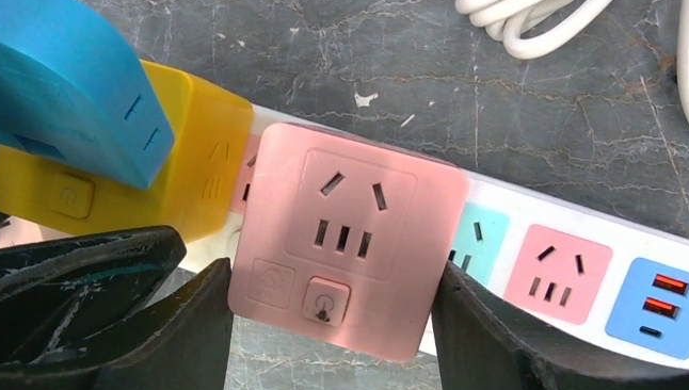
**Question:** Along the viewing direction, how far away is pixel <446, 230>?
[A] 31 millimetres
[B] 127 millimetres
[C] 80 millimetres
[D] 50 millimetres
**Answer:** B

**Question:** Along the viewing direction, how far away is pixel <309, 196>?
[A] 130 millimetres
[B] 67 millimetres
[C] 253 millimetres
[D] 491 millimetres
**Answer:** A

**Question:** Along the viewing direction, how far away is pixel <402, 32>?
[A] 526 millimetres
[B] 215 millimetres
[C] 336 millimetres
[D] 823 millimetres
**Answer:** B

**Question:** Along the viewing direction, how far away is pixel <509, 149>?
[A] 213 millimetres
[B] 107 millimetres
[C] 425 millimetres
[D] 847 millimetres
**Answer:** A

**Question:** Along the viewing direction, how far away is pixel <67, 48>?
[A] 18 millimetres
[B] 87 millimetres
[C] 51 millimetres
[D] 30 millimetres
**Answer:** B

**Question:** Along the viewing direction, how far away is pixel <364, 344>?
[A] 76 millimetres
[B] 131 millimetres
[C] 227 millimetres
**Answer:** B

